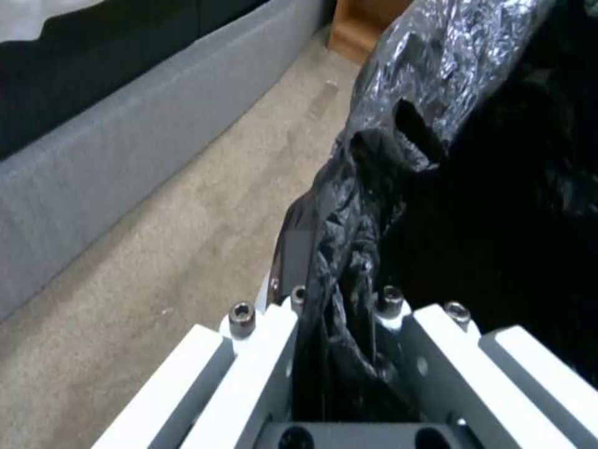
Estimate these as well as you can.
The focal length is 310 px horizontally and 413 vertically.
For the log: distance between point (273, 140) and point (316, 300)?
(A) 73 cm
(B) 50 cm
(A) 73 cm
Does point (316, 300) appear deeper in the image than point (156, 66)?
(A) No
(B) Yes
(A) No
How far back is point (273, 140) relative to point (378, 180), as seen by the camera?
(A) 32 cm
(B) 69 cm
(B) 69 cm
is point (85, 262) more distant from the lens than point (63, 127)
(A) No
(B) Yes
(B) Yes
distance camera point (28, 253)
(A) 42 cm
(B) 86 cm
(A) 42 cm
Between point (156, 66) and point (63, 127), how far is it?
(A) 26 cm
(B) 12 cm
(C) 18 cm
(C) 18 cm
